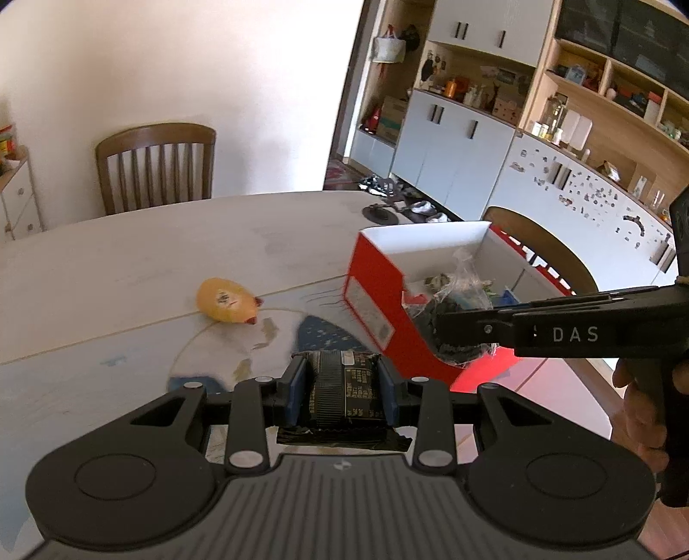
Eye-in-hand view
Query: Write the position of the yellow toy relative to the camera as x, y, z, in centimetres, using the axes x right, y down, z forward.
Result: (-12.9, 1.6, 34.1)
